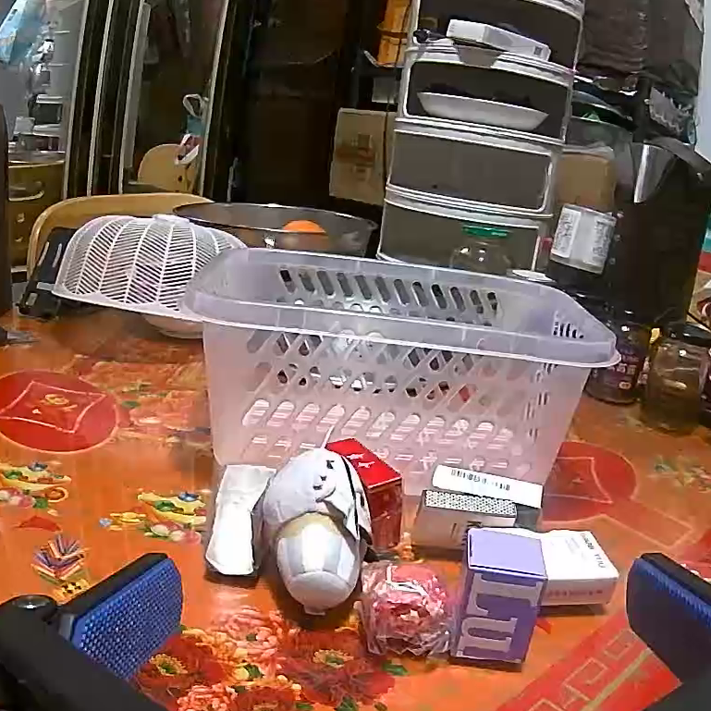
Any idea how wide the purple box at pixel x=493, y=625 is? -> 1.5 inches
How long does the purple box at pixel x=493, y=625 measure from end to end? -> 2.6 inches
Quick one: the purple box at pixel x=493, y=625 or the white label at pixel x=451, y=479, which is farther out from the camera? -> The white label
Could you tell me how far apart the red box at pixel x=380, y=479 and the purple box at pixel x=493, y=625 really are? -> 4.3 inches
